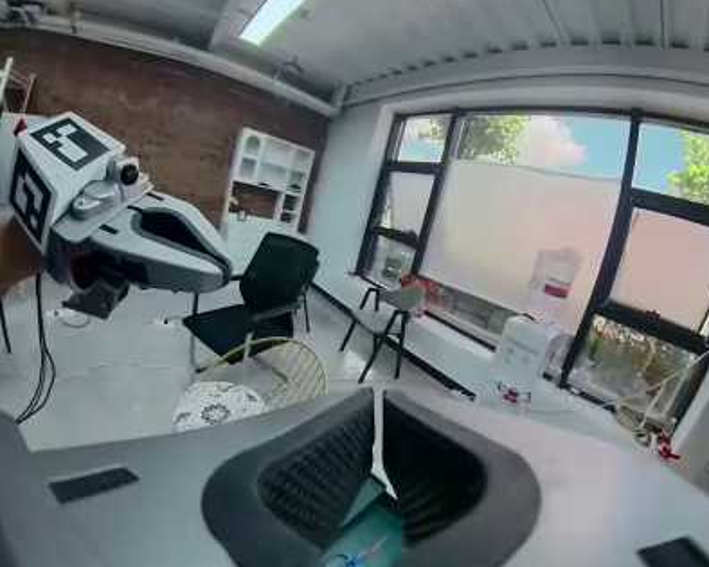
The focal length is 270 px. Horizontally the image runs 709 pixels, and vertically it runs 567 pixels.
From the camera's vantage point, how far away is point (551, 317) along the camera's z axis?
1568 millimetres

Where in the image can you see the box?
(376, 535)

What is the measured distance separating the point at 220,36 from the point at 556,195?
155.37 inches

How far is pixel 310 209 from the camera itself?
4.472m

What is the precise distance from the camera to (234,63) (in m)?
2.796

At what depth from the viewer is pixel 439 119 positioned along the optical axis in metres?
2.931

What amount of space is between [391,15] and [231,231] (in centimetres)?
319.3

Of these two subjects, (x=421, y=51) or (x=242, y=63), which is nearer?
(x=421, y=51)

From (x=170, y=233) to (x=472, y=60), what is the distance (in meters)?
3.150

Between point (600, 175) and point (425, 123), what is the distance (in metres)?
2.183

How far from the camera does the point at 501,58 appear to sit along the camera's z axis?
1.846m

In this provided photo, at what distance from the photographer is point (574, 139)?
5.968ft

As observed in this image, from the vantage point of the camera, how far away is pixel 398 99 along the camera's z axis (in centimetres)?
300.6

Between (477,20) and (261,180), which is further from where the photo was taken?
(261,180)

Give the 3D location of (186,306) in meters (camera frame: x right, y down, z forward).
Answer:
(-1.801, 0.267, 2.714)

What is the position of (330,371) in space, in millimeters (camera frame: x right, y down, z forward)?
(-214, 765, 2334)

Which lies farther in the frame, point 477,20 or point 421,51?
point 421,51

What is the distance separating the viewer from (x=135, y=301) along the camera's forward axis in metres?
2.487
